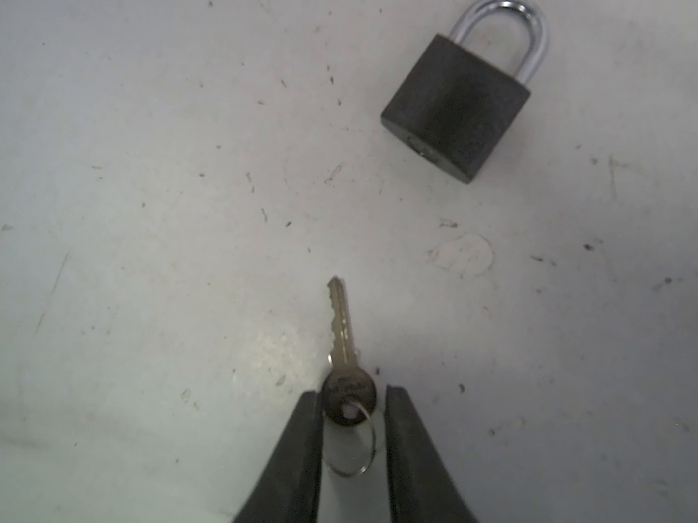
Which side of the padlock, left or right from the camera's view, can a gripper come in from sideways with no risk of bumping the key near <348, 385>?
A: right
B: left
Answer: A
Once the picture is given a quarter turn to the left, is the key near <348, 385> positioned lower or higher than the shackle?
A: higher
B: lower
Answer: B
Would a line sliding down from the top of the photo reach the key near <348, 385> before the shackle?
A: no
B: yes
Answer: A
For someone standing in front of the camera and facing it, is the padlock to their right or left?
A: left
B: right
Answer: A
